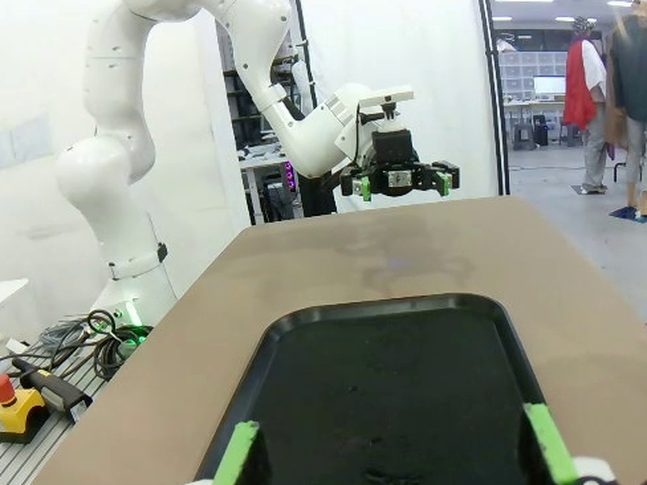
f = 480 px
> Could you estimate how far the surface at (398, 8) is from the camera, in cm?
210.5 cm.
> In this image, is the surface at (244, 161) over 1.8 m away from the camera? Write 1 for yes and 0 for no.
1
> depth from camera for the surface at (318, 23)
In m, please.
2.147 m.
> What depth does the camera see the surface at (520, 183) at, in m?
4.425 m.
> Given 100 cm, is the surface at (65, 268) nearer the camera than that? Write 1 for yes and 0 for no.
0
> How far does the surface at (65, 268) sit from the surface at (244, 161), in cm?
151.2 cm.
